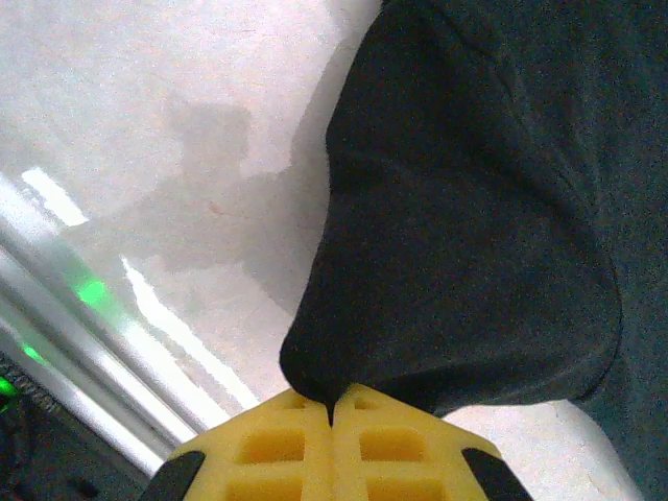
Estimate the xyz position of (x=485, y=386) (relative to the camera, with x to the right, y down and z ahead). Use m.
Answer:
(0.072, 0.062, 0.187)

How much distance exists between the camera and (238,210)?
172mm

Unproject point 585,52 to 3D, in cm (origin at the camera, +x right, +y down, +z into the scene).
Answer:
(11.8, -9.1, 18.6)

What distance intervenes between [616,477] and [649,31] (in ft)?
0.943

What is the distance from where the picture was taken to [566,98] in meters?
0.188

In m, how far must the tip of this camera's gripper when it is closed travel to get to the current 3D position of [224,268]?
0.100

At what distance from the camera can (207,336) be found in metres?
0.183

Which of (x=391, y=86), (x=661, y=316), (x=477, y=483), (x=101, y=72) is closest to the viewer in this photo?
(x=477, y=483)

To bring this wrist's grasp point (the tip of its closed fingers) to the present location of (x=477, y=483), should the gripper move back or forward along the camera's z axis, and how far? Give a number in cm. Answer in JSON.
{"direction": "back", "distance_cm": 3.9}

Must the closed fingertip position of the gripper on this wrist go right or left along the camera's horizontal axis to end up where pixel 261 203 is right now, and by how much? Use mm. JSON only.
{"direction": "left", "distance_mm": 29}

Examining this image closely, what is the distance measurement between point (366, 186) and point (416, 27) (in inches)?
2.68

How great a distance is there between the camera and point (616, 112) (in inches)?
7.90

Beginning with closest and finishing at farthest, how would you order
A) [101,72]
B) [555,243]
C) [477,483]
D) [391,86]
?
[477,483] → [101,72] → [391,86] → [555,243]

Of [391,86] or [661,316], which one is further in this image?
[661,316]

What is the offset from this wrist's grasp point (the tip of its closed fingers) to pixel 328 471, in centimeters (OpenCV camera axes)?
(-0.1, -0.4, -3.4)

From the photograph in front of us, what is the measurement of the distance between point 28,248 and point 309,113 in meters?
0.126

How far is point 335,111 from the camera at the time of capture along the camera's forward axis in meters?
0.169

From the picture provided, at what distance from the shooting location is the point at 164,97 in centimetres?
15.4

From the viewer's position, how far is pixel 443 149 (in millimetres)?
181

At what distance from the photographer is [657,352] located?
258 mm

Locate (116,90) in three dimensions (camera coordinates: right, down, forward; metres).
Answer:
(-0.078, -0.059, 0.149)

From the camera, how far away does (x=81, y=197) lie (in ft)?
0.510

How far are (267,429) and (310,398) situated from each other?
0.51 inches

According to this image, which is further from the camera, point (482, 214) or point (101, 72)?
point (482, 214)

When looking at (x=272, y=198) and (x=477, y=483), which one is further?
(x=272, y=198)

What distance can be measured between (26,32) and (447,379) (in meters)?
0.205

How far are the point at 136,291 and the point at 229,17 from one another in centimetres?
11.4
